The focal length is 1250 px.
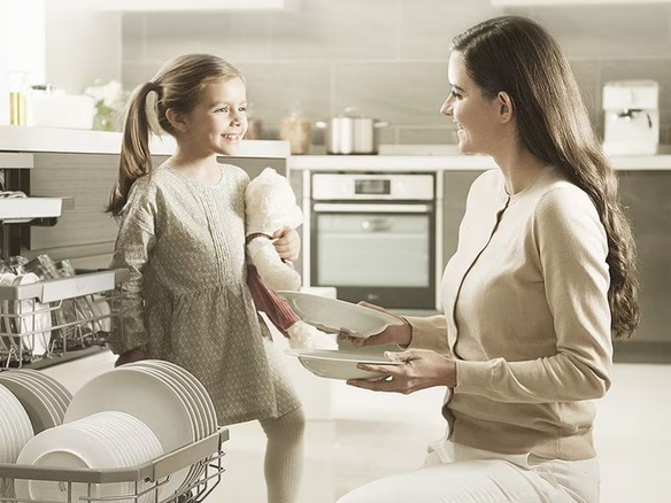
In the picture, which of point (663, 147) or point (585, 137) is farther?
point (663, 147)

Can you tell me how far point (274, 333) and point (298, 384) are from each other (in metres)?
0.24

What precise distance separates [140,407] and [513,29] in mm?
792

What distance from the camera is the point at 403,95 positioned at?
6.35 m

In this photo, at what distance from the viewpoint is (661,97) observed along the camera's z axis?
605 centimetres

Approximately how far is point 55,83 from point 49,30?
0.79 ft

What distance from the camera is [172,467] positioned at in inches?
66.9

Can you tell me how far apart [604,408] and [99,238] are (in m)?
2.49

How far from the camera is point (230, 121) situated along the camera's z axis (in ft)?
7.60

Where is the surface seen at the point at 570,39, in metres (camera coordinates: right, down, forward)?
(1.15, -1.04, 6.15)

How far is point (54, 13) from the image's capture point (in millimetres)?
5739

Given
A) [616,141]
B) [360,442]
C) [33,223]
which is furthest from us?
[616,141]

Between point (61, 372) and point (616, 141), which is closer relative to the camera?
point (61, 372)

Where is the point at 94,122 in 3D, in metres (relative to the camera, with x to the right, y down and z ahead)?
(-0.83, -0.45, 4.29)

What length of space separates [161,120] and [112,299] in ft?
1.38

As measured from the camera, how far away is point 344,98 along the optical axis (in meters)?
6.39

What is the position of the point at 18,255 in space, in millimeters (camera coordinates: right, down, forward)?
(-575, 7, 2261)

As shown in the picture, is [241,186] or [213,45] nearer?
[241,186]

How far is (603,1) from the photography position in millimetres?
5809

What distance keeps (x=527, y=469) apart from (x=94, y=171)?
1258 millimetres

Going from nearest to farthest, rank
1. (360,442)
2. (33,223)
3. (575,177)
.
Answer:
(575,177) < (33,223) < (360,442)

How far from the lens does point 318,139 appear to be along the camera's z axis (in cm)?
637

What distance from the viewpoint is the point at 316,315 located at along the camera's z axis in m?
1.96
